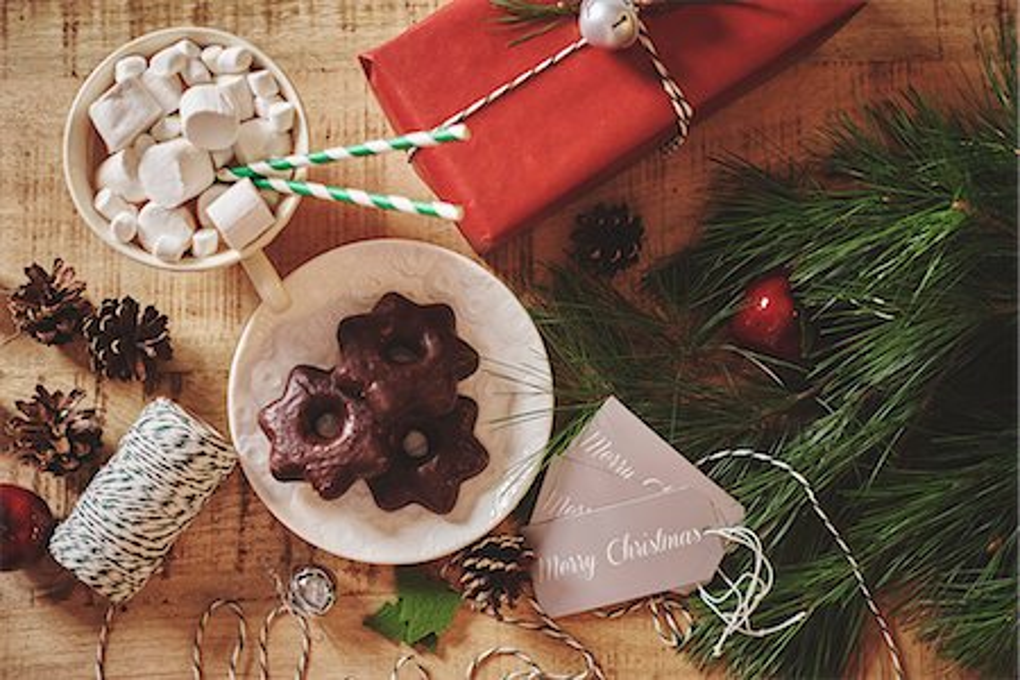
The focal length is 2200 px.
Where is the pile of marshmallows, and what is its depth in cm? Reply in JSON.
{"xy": [189, 148], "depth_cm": 107.7}
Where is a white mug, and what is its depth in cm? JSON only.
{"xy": [94, 155], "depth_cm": 110.0}
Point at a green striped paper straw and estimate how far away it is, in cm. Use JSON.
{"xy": [350, 153], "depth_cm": 107.8}
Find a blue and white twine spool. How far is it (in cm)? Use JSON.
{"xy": [141, 499], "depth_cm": 108.9}
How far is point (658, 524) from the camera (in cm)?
115.0
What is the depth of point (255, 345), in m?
1.132
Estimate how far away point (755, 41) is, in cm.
109.8
